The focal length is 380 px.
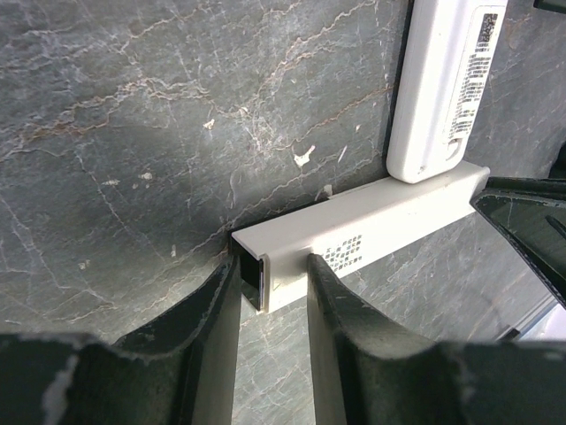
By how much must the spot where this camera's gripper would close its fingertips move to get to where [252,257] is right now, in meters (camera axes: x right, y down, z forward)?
(-0.007, -0.002, -0.007)

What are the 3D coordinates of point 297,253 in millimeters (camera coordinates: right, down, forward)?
(5, 15, 143)

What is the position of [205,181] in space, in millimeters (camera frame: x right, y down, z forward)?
(-27, -11, 134)

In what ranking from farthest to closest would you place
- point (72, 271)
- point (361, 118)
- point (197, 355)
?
point (361, 118)
point (72, 271)
point (197, 355)

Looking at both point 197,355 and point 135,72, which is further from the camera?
point 135,72

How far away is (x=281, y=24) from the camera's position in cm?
12.5

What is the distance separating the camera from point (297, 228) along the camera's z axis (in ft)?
0.493

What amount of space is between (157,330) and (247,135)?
0.260ft

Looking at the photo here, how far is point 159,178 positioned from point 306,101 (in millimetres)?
62

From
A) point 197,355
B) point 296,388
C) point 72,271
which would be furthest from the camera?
point 296,388

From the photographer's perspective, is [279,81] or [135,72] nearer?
[135,72]

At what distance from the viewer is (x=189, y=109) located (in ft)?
0.390

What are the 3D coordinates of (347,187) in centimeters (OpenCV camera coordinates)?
(3.1, -1.2, 18.3)

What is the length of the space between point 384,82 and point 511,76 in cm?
12.0

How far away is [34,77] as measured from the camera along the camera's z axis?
0.091m

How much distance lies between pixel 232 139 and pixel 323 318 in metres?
0.072

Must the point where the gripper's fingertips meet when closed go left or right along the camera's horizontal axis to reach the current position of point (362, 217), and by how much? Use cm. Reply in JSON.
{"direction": "right", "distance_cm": 3.7}

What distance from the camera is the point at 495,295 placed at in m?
0.429

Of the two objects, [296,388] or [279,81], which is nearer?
[279,81]

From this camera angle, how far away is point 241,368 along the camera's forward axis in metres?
0.196

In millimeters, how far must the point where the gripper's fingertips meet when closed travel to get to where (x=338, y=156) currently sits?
56

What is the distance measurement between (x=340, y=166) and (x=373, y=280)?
0.095 m

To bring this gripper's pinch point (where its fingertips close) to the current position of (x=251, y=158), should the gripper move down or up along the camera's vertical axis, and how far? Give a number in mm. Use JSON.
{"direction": "up", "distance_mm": 39}

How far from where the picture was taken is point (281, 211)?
0.163 m

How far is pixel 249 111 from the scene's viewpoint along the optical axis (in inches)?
5.21

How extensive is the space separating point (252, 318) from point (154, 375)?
0.142m

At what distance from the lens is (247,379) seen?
0.204m
